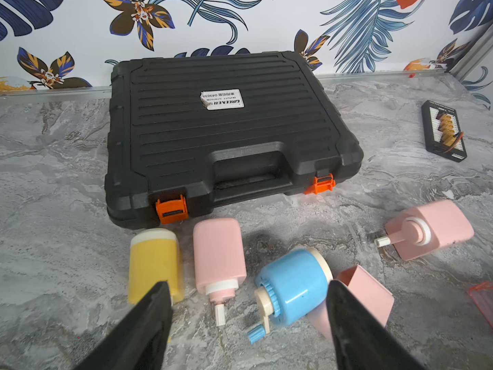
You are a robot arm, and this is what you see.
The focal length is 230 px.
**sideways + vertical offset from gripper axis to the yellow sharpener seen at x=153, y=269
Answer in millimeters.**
The alignment correction needed for the yellow sharpener seen at x=153, y=269 in gripper coordinates is 93 mm to the left and 97 mm down.

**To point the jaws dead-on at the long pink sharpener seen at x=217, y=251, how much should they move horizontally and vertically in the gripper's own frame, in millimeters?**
Move 35 mm to the left and 99 mm down.

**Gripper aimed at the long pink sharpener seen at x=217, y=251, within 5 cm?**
no

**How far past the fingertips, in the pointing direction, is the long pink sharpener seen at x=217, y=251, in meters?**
0.117 m along the approach axis.

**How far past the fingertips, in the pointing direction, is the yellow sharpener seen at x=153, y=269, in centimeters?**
9.4 cm along the approach axis.

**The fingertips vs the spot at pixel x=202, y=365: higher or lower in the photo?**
The fingertips are higher in the photo.

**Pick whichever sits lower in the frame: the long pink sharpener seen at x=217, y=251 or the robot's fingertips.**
In the frame, the robot's fingertips appear lower than the long pink sharpener seen at x=217, y=251.

